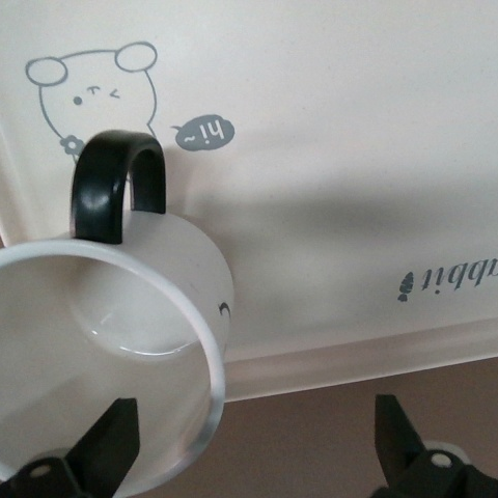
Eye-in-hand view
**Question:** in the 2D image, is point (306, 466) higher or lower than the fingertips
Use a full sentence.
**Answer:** Point (306, 466) is lower in the 2D image.

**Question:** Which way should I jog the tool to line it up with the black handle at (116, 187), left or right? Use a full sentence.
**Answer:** Relative to my fingers, the black handle at (116, 187) is on my left.

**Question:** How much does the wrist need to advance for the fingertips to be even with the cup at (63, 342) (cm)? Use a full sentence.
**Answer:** The approach-axis offset between the TCP and the cup at (63, 342) is 1.8 centimeters.

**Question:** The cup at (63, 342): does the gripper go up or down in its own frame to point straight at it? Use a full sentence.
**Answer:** For pointing at the cup at (63, 342), the required vertical shift in the gripper's frame is up.

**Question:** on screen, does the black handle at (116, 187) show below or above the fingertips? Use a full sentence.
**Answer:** In the image, the black handle at (116, 187) is above the fingertips.

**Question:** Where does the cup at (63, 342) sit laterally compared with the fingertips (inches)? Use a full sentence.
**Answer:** The lateral shift required before the jaws line up with the cup at (63, 342) is 3.5 inches to the left.

